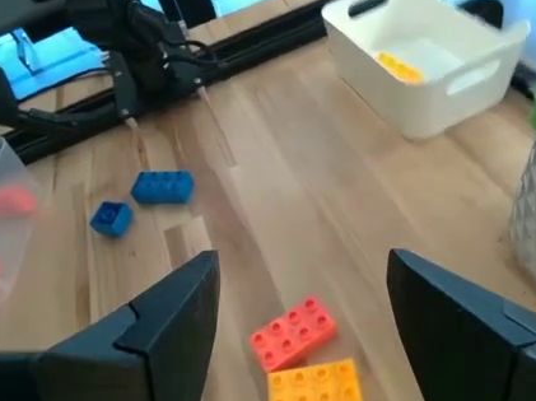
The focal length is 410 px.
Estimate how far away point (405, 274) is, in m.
0.093
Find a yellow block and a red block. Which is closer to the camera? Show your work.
Yellow block: pixel (315, 386), depth ≈ 29.0 cm
Red block: pixel (293, 329), depth ≈ 32.0 cm
Comparison: 29.0 < 32.0
Closer to the camera: yellow block
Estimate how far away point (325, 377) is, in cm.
29.0
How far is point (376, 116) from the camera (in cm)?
47.5
